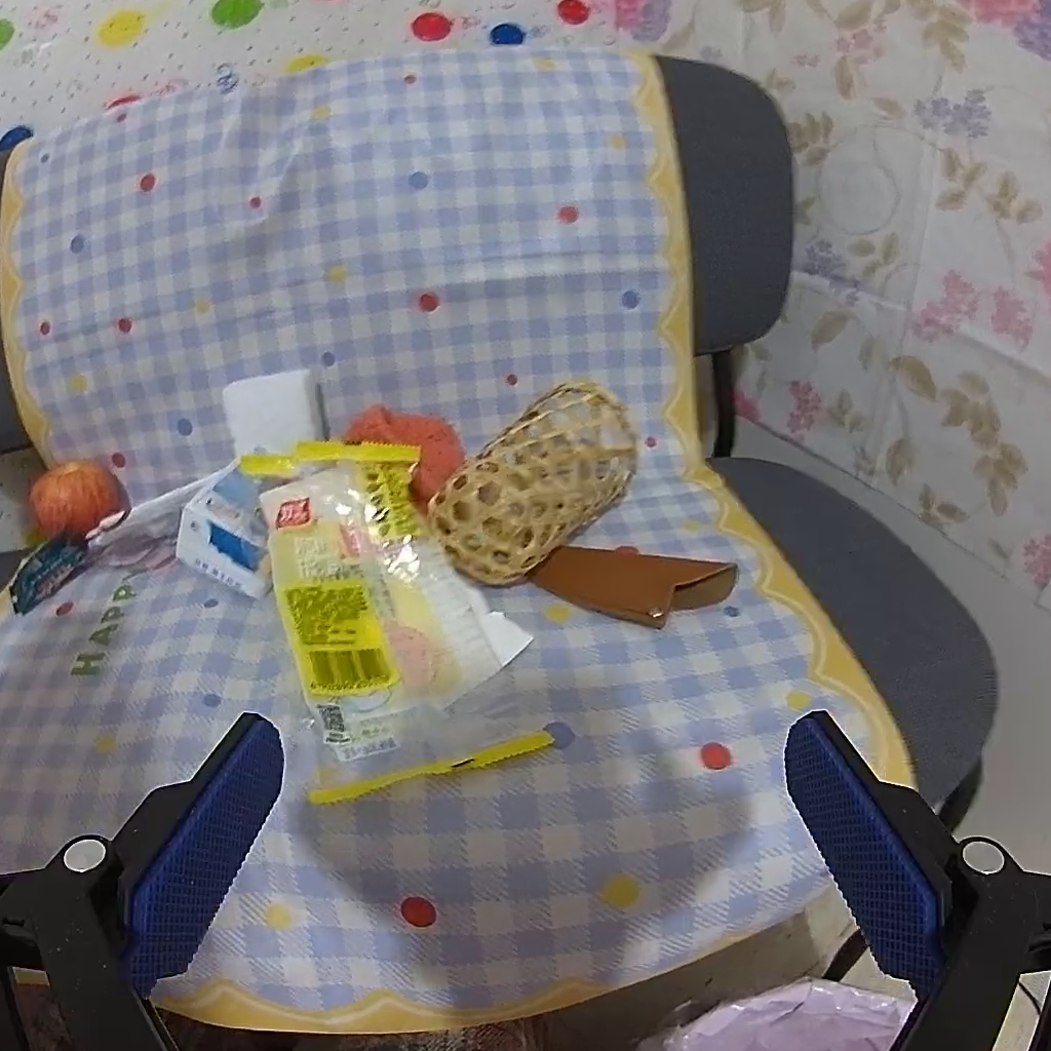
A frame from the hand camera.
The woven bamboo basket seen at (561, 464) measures 3 inches across.
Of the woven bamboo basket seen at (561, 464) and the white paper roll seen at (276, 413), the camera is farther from the white paper roll.
